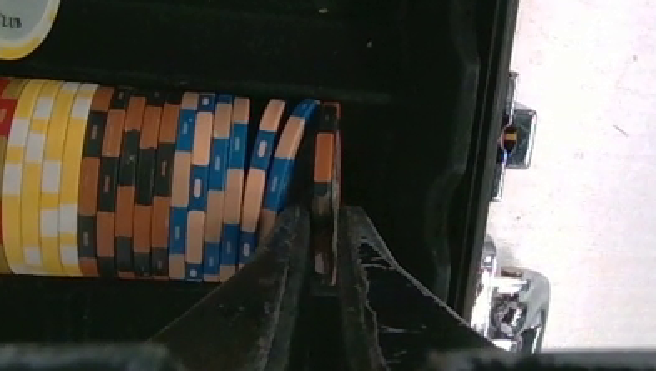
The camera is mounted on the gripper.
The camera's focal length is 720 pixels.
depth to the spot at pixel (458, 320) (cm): 8.6
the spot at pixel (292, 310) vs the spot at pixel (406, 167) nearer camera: spot at pixel (292, 310)
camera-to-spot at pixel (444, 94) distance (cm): 14.9
